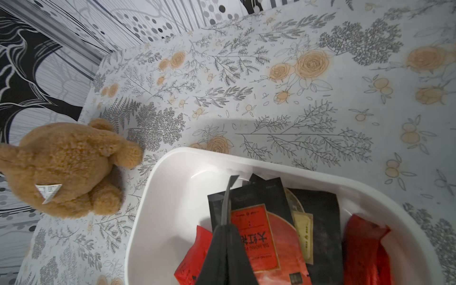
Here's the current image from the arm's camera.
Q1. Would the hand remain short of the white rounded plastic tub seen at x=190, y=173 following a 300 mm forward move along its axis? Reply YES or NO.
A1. NO.

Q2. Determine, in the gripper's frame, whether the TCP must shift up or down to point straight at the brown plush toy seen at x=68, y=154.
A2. Shift down.

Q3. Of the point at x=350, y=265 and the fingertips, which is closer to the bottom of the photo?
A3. The point at x=350, y=265 is nearer the bottom of the photo than the fingertips.

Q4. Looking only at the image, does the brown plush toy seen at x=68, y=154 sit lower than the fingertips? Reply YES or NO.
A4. NO.

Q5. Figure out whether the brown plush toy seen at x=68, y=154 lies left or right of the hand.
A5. Left, that's it.

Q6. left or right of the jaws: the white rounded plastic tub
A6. Should be left.

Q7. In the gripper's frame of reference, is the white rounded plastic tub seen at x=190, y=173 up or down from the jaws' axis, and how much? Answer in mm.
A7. Move 55 mm down.

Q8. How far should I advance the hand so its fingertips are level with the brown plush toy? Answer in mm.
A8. About 122 mm, forward only.

